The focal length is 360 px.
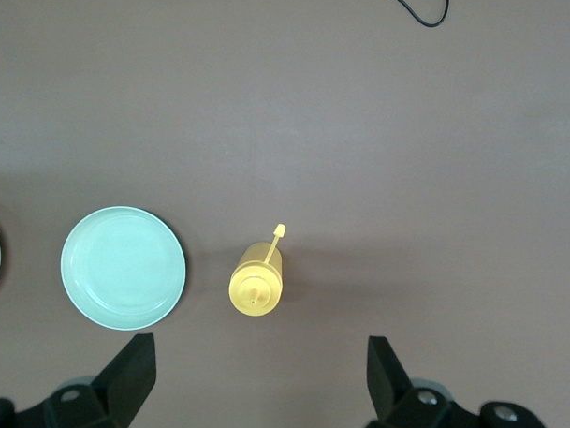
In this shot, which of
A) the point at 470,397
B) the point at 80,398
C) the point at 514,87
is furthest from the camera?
the point at 470,397

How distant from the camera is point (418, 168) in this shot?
1.873 feet

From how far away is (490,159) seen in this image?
22.36 inches

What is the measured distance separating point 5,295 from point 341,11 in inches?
28.07

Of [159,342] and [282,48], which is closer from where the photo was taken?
[282,48]

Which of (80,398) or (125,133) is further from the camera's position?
(125,133)

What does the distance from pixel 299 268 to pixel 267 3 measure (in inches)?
16.44

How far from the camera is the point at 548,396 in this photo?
600mm

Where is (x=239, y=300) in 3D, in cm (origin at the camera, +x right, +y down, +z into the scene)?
(-5.3, 10.0, 42.0)

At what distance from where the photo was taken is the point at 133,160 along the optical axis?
0.579 m

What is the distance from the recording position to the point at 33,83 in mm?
572

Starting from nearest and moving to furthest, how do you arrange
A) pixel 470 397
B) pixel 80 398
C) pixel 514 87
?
pixel 80 398
pixel 514 87
pixel 470 397

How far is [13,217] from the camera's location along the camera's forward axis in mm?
591

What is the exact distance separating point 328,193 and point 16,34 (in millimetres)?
549

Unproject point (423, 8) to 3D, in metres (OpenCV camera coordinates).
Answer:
(0.214, -0.317, 0.551)

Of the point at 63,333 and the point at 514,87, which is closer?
the point at 514,87

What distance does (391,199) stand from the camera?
22.66 inches

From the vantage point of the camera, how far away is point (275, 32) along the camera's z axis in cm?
55.8

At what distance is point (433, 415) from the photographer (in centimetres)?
9.7

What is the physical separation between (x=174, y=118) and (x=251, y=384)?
45.4 cm

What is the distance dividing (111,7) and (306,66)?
1.037 feet

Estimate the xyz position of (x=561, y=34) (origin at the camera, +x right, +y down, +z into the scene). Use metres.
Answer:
(0.426, -0.278, 0.550)

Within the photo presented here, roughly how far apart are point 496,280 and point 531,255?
2.71 inches
